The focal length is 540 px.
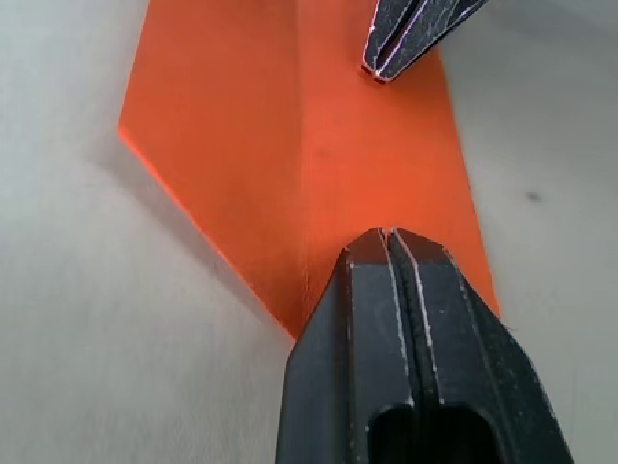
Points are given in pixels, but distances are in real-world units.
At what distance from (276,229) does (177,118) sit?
29mm

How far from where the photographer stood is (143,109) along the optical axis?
10.5cm

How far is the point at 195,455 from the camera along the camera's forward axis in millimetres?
85

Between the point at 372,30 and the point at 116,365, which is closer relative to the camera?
the point at 116,365

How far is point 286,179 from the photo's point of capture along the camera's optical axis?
0.340ft

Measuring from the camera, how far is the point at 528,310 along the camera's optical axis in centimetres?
10.4

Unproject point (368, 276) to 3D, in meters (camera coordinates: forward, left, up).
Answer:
(0.072, -0.008, -0.006)

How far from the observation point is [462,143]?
0.123 meters

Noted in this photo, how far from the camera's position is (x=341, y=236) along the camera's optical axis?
10.0 cm

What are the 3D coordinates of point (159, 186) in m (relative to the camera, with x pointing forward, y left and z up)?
(0.103, 0.028, 0.009)

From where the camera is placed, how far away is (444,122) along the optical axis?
12.2 centimetres

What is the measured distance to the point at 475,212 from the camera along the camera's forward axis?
0.114 meters

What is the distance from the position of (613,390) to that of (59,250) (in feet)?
0.340

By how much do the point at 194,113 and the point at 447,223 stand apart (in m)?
0.055

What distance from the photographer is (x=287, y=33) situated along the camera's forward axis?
0.422 feet

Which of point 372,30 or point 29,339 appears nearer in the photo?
point 29,339

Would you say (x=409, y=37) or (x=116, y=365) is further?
(x=409, y=37)

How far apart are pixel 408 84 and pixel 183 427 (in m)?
0.087

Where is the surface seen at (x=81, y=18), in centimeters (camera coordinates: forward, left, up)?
(13.0, 5.4, 5.1)

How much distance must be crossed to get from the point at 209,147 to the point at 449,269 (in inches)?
2.06
